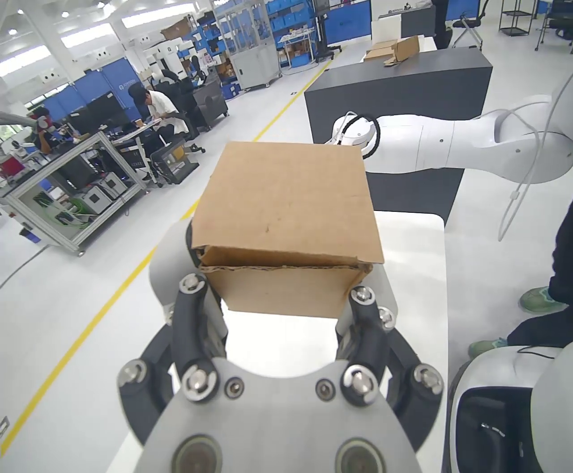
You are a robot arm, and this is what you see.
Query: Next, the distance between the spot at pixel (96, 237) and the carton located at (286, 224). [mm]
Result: approximately 3408 millimetres
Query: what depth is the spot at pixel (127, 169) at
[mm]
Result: approximately 2742 millimetres
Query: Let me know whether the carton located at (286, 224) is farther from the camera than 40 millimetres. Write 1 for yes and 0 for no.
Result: 1
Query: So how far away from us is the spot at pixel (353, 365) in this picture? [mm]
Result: approximately 61 millimetres
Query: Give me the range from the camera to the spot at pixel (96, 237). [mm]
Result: approximately 2592 millimetres
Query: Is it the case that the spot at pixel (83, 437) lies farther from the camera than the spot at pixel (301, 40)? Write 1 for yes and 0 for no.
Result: 0
